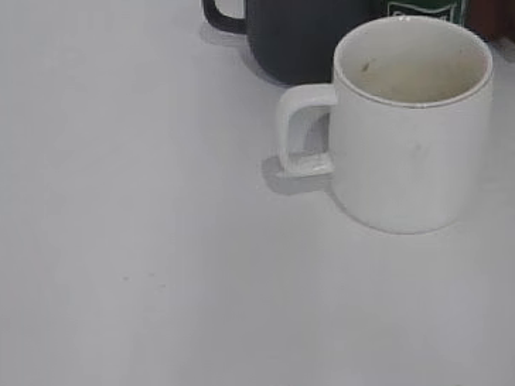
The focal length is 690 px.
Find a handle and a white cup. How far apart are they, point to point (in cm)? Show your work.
Handle: pixel (300, 98), depth: about 35.7 cm
White cup: pixel (398, 168), depth: about 35.5 cm
Gap across the image: about 6.2 cm
Depth gap = 35.7 - 35.5 = 0.2 cm
Distance = sqrt(gap across the image^2 + depth gap^2) = sqrt(6.2^2 + 0.2^2) = 6.2 cm
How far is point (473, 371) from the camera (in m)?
0.331
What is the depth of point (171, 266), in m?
0.374
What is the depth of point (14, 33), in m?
0.527
